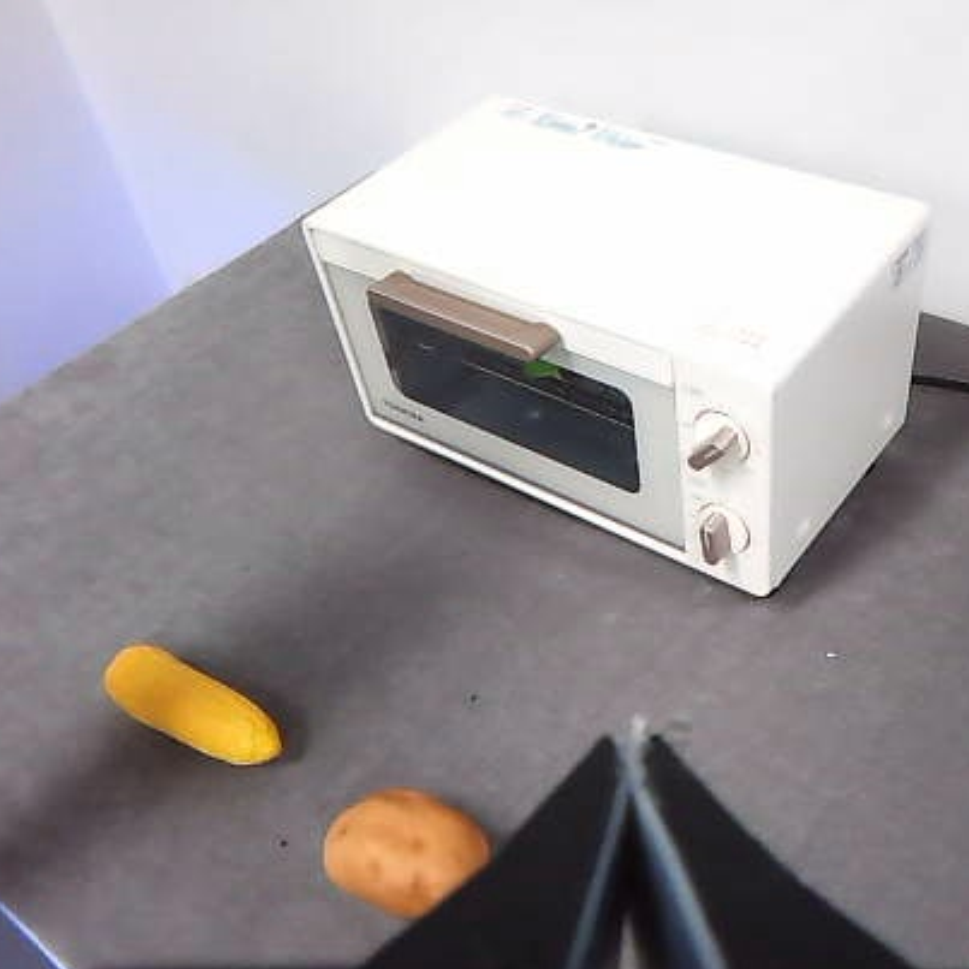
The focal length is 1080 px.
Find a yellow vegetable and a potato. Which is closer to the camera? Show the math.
Yellow vegetable: pixel (179, 700), depth ≈ 66.3 cm
Potato: pixel (400, 849), depth ≈ 56.5 cm
Compare the depths: 56.5 < 66.3
Closer to the camera: potato
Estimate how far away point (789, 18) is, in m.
0.816
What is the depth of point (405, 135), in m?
1.133
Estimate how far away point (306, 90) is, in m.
1.170
